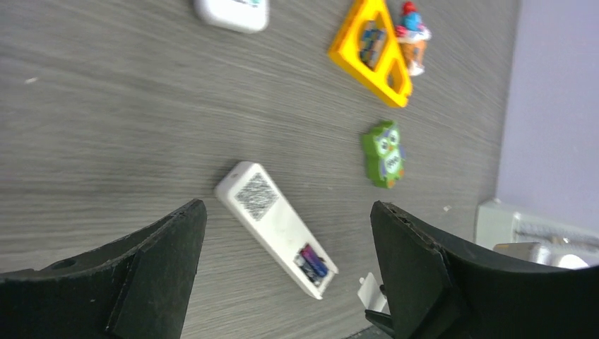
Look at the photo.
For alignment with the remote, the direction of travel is left.
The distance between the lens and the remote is 235 mm.
